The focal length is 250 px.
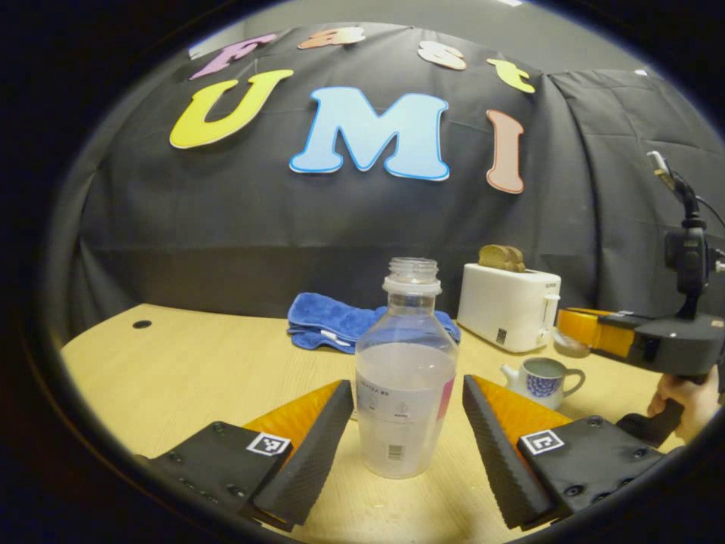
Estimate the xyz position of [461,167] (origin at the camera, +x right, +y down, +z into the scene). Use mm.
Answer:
(237, -306, 520)

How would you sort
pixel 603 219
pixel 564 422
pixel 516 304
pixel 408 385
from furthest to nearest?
pixel 603 219 → pixel 516 304 → pixel 408 385 → pixel 564 422

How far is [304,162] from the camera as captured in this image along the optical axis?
51.3 cm

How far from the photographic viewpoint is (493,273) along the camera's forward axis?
0.43 m

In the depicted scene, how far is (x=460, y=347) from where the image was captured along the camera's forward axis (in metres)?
0.43

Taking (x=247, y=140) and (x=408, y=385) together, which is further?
(x=247, y=140)

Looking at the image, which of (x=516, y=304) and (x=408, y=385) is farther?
(x=516, y=304)

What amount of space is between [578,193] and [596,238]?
18.8cm

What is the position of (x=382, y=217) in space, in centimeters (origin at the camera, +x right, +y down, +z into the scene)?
(4.2, -13.8, 52.9)

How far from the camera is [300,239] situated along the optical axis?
1.772 ft

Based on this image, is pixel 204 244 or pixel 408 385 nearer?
pixel 408 385

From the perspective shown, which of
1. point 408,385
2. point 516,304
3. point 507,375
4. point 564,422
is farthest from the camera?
point 516,304

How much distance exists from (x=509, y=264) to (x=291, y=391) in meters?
0.47

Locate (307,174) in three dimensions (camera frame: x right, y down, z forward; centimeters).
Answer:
(-13.7, -25.9, 51.7)

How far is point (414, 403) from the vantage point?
0.375ft

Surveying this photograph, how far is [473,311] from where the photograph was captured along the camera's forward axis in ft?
1.62

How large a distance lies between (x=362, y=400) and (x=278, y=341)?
1.194 feet

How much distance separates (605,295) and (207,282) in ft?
3.92

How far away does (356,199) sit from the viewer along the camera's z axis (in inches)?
20.61

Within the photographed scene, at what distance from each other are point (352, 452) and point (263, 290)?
0.47m

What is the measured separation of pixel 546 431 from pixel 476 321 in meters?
0.47

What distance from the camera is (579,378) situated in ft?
0.78

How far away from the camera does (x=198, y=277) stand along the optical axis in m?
0.56
